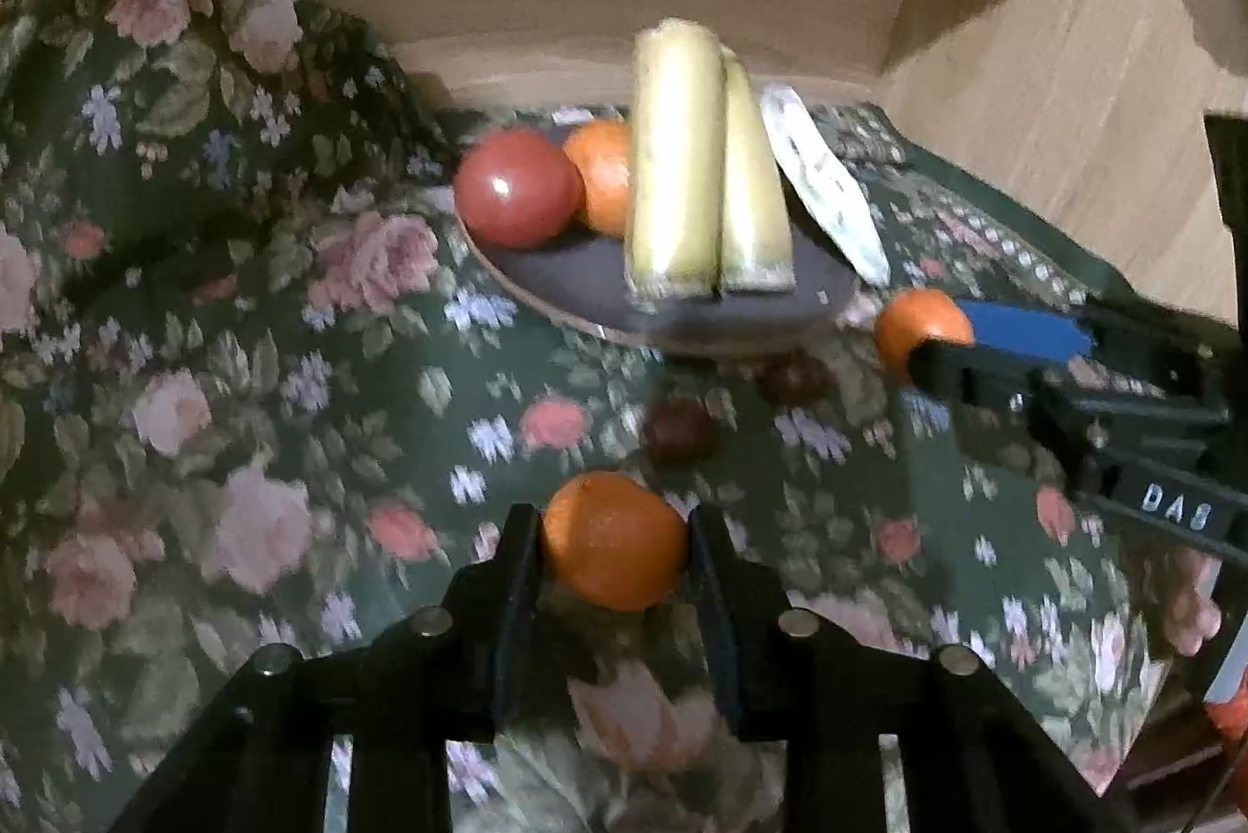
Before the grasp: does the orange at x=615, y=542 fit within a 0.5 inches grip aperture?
No
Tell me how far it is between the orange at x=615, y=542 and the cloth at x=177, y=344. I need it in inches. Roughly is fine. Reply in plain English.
In the real scene, the orange at x=615, y=542 and the cloth at x=177, y=344 are separated by 8 inches, point to point.
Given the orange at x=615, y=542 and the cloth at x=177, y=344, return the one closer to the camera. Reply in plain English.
Of the two, the orange at x=615, y=542 and the cloth at x=177, y=344, the one nearest the camera is the orange.
